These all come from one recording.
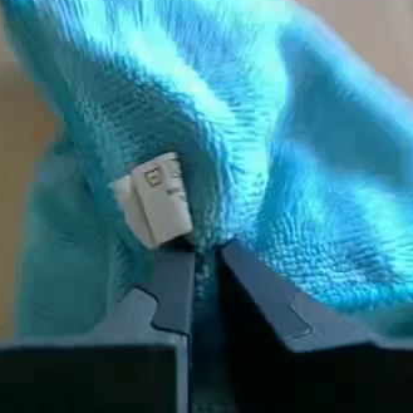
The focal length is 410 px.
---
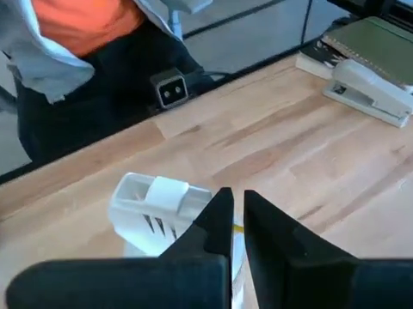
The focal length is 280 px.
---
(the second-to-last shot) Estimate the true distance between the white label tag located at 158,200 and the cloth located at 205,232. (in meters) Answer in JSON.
{"value_m": 0.014}
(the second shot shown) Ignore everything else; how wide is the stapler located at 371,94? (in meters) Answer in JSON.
{"value_m": 0.051}
